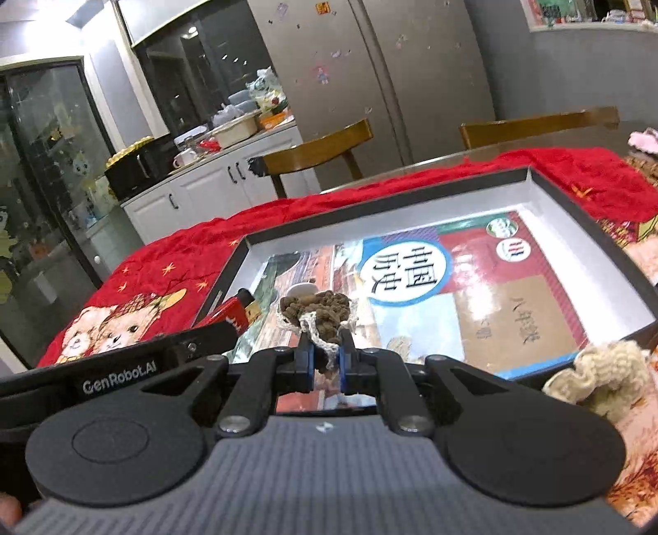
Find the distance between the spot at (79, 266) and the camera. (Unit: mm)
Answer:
1496 mm
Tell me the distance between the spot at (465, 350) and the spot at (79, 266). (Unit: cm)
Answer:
212.3 cm
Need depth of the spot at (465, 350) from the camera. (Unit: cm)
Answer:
16.9 cm
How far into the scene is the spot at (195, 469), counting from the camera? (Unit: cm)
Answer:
4.1 cm
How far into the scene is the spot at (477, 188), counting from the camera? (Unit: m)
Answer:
0.275 m
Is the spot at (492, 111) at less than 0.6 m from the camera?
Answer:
no
